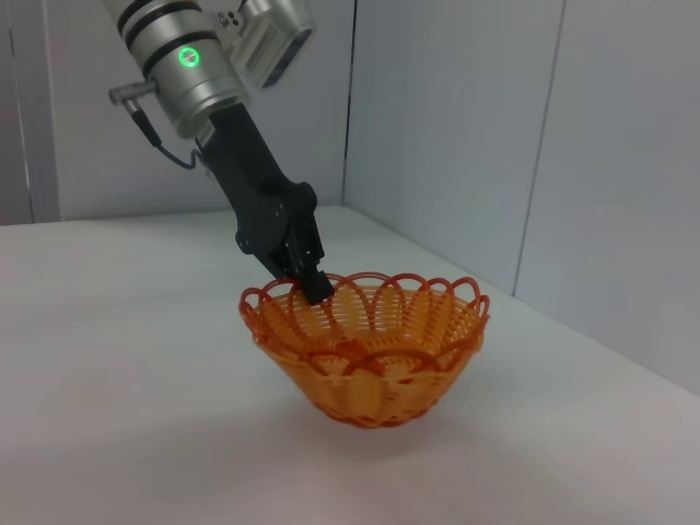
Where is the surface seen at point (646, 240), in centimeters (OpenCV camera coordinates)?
(23.1, -1.9, 53.3)

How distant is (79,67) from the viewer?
0.781 meters

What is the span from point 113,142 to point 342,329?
0.504 m

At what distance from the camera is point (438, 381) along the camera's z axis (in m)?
0.385

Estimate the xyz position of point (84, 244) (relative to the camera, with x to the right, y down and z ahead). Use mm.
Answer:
(-306, -22, 750)

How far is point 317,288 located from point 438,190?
0.372 metres

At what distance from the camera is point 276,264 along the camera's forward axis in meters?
0.432

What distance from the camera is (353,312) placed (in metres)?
0.474

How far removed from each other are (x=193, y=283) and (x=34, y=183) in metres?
0.439

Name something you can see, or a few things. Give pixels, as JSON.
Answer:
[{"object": "basket", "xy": [366, 350]}]

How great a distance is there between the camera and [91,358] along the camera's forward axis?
50.4 cm

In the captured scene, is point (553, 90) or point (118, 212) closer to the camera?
point (553, 90)

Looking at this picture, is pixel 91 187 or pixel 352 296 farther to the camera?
pixel 91 187

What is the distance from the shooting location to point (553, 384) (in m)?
0.517

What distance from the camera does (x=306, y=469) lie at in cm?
39.6

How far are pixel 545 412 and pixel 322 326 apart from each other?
172mm

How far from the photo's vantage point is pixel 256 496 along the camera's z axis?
37.2cm

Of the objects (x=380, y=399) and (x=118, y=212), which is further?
(x=118, y=212)
